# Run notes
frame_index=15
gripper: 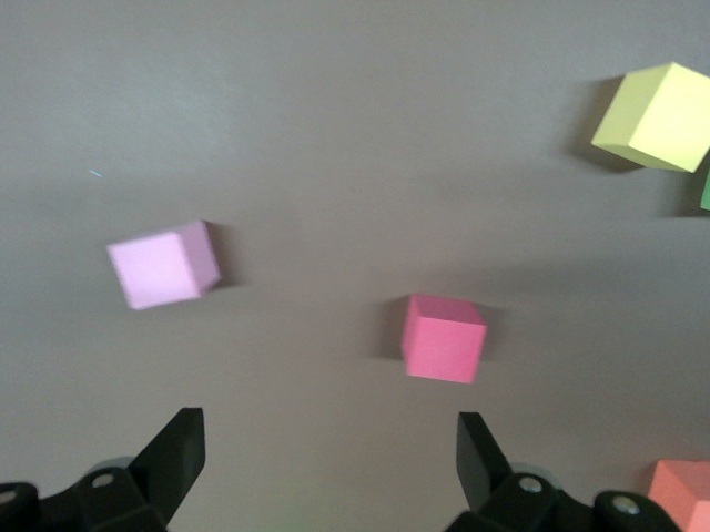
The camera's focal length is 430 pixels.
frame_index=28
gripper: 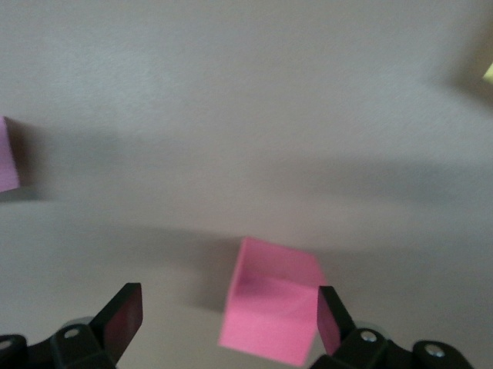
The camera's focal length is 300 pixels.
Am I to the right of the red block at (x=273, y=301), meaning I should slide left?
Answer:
No
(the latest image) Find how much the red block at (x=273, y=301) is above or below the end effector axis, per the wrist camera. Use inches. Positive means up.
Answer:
-0.6
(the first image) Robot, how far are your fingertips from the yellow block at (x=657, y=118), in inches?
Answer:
13.3
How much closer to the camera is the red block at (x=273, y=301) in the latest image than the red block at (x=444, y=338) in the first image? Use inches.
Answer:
7.5
